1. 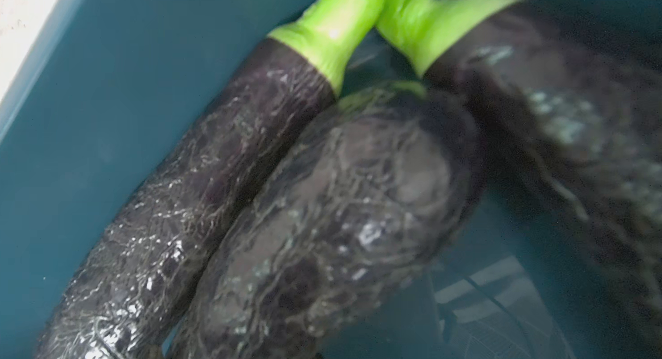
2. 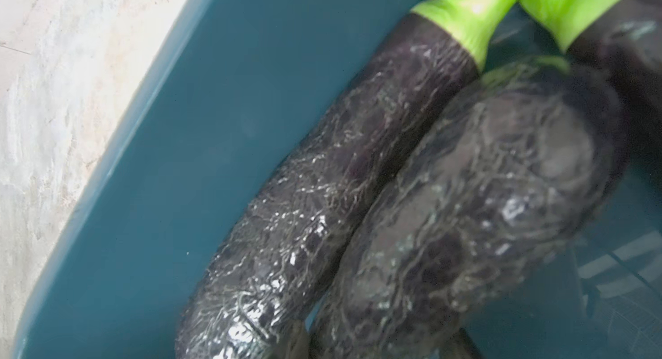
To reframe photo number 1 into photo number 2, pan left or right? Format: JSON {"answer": "left"}
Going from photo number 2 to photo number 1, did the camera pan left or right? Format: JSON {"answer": "right"}
